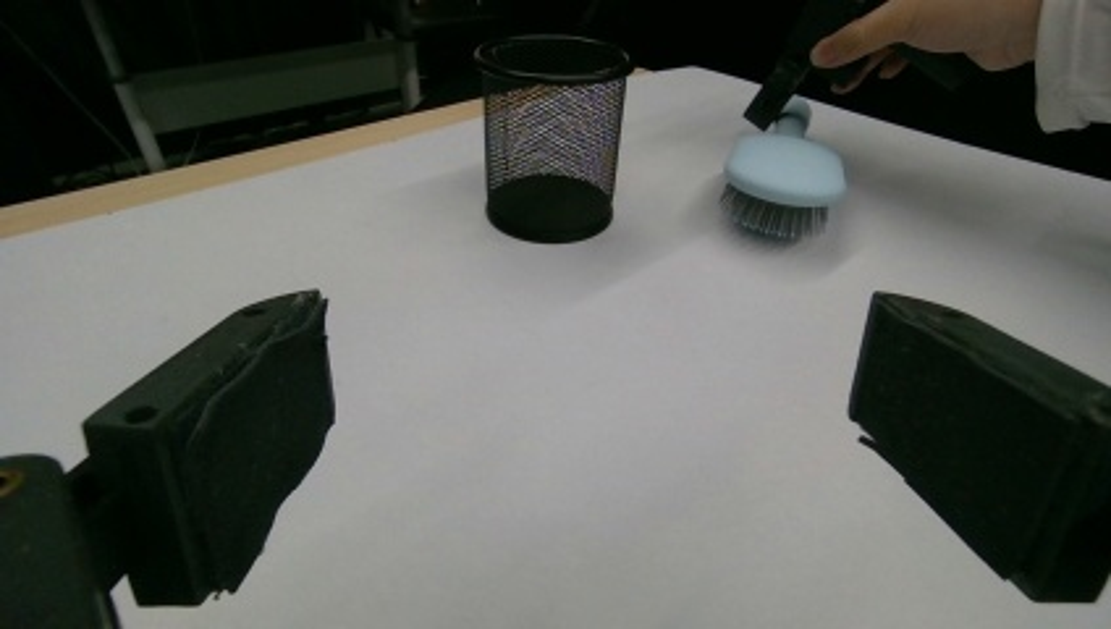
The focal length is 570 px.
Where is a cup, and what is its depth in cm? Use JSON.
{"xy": [569, 119], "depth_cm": 30.1}
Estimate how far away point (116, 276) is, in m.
0.30
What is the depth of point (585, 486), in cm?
21.4
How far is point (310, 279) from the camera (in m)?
0.31
